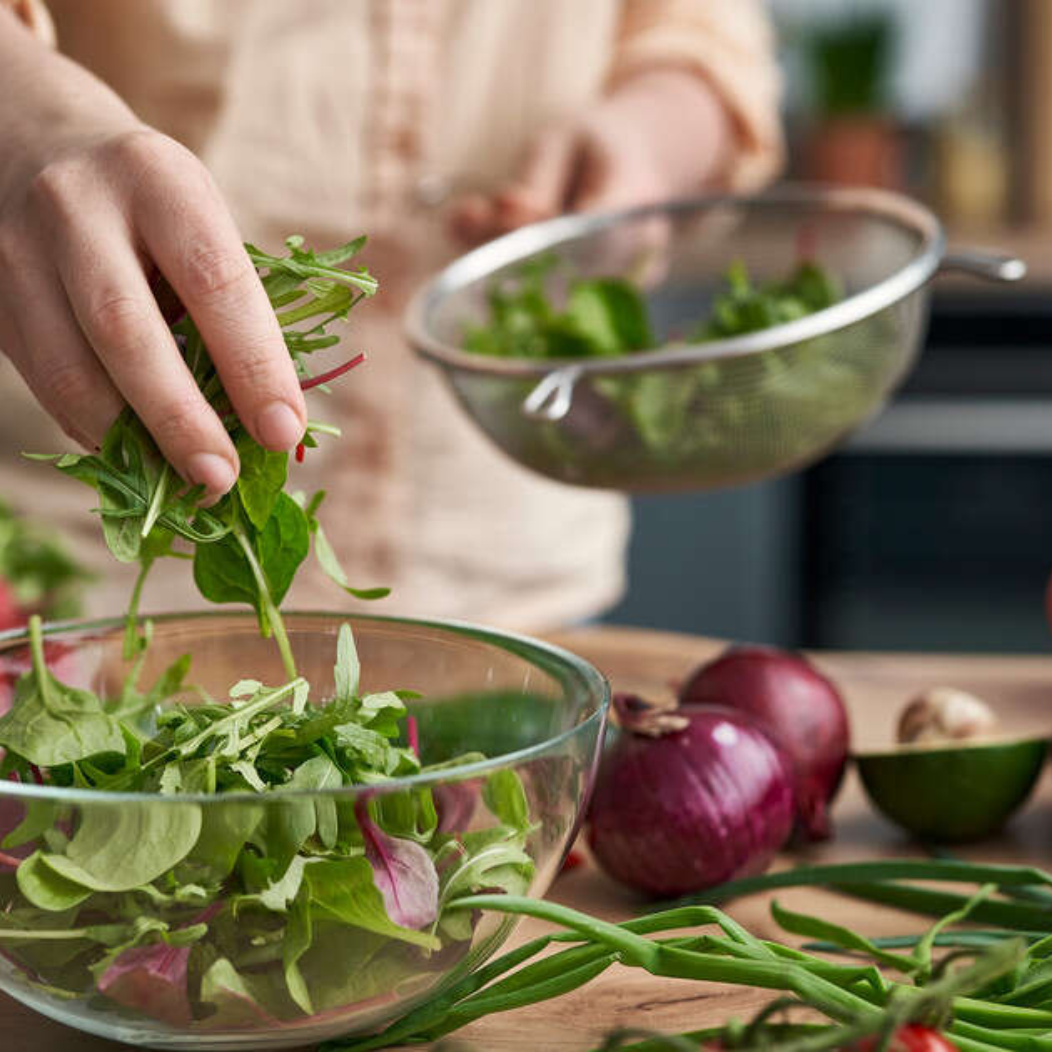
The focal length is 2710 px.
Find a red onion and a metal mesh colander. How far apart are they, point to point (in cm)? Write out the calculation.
Red onion: at (688, 800), depth ≈ 84.4 cm
Metal mesh colander: at (700, 379), depth ≈ 101.0 cm
Gap across the image ≈ 14.1 cm
Depth gap = 101.0 − 84.4 = 16.6 cm
Straight-line distance = √(gap across the image² + depth gap²) = √(14.1² + 16.6²) = 21.8 cm
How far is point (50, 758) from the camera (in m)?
0.737
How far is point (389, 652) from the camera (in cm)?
82.2
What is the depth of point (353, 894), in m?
0.700
